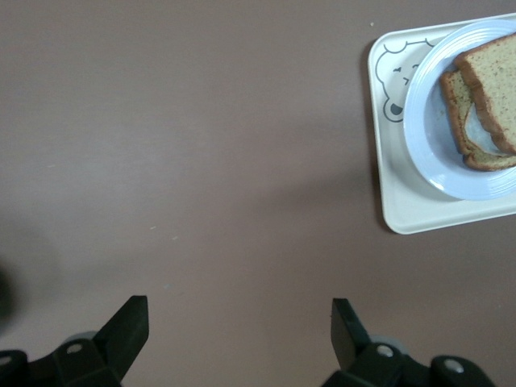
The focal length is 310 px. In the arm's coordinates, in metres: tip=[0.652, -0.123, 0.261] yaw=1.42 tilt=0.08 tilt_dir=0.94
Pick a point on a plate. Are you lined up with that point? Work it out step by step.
Plate: at (431, 153)
Going straight down, the gripper lands at: (239, 219)
Offset right in the picture ≈ 0.251 m
Offset up in the picture ≈ 0.084 m
Picture right, in the arm's axes = (cos(yaw), sin(yaw)) = (cos(1.42), sin(1.42)) = (0.150, 0.989)
Picture up, in the arm's axes = (-sin(yaw), cos(yaw)) = (-0.989, 0.150)
Move = offset right · picture right + offset up · picture up = 0.251 · (0.150, 0.989) + 0.084 · (-0.989, 0.150) = (-0.045, 0.261) m
Goal = tip + move = (0.652, -0.123) + (-0.045, 0.261) = (0.607, 0.138) m
Length of the move = √((-0.045)² + 0.261²) = 0.265 m
Lined up (within 0.02 m)? 0.265 ≥ 0.02, so no
